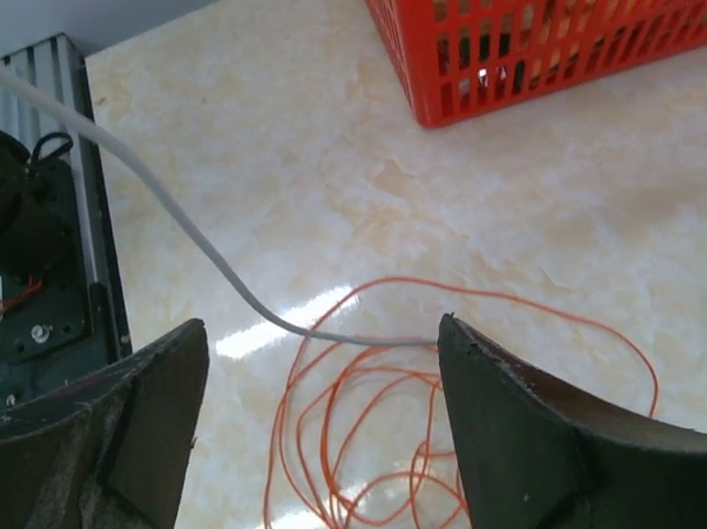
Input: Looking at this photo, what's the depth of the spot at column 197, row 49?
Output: Roughly 0.532 m from the viewpoint.
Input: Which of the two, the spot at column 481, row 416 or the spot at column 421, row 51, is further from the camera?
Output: The spot at column 421, row 51 lies farther out.
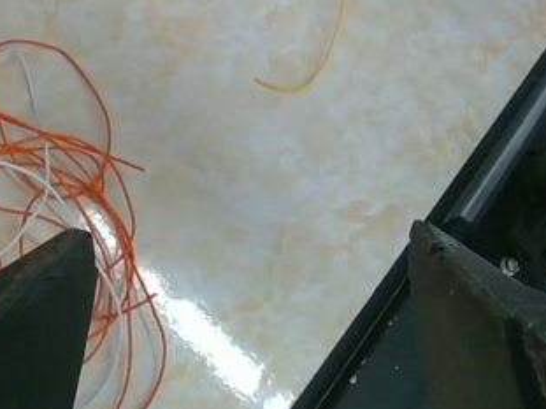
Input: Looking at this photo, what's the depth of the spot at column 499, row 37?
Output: Roughly 0.579 m from the viewpoint.
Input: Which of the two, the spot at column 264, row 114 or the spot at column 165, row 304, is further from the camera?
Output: The spot at column 264, row 114 lies farther out.
